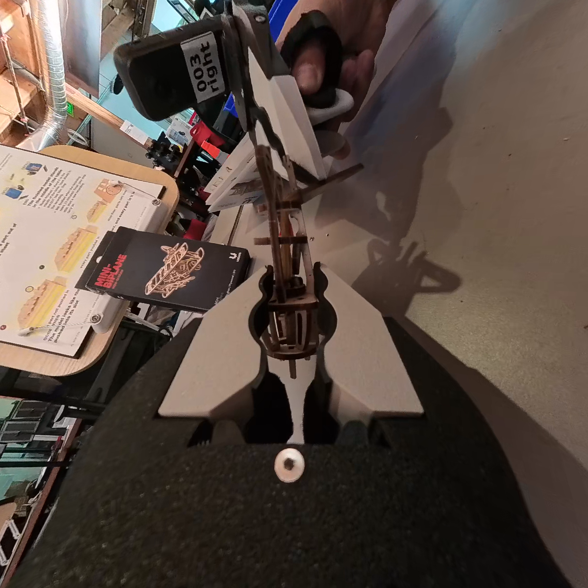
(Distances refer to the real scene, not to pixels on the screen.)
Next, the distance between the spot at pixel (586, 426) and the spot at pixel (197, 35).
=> Approximately 0.30 meters.
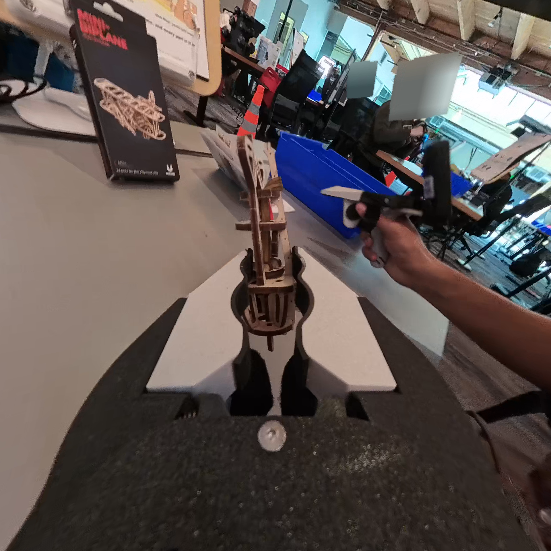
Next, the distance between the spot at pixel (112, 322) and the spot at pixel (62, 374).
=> Approximately 0.05 meters.
